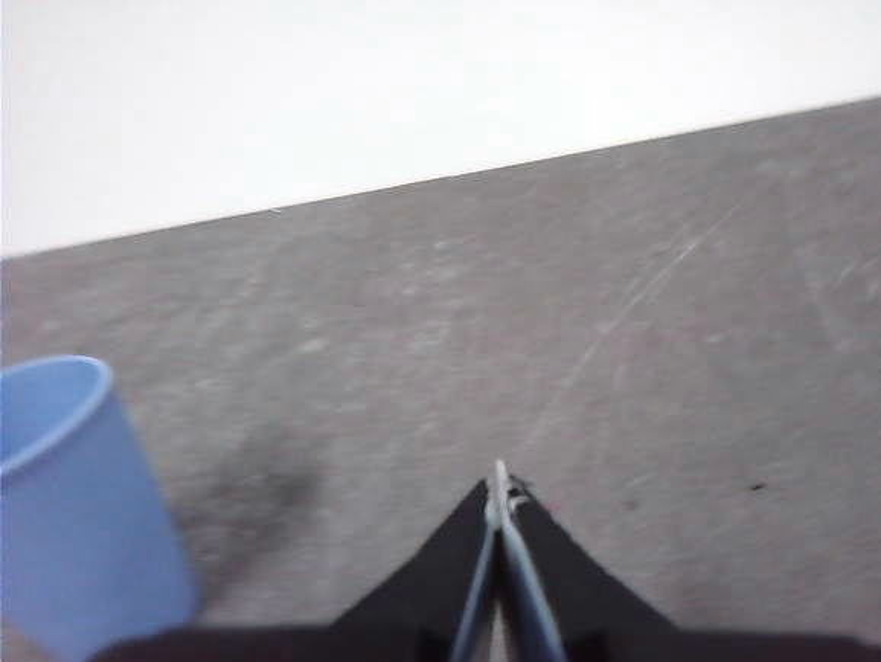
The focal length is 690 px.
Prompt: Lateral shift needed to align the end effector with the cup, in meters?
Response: 0.142 m left

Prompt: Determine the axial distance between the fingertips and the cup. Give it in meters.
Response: approx. 0.085 m

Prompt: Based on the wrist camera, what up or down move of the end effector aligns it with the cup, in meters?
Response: 0.085 m down

